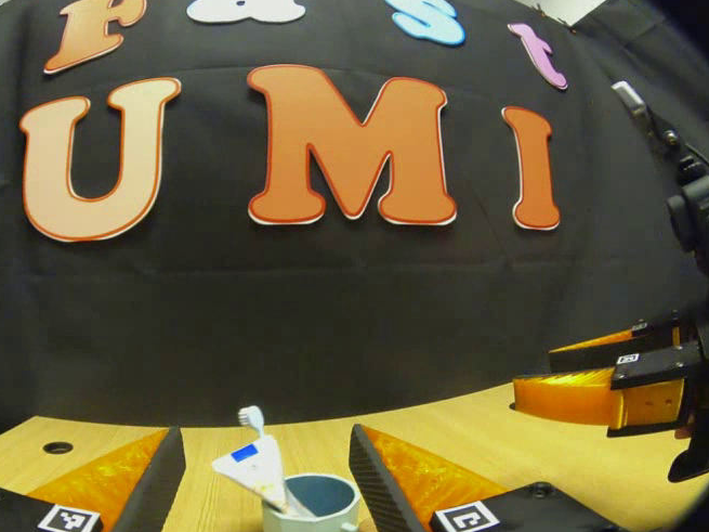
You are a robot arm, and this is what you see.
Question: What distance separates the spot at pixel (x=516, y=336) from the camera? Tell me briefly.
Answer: Close to 28.3 in.

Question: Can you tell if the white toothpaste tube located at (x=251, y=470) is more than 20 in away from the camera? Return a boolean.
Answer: False

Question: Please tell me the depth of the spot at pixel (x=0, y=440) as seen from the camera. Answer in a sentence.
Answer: That's 10.7 in.

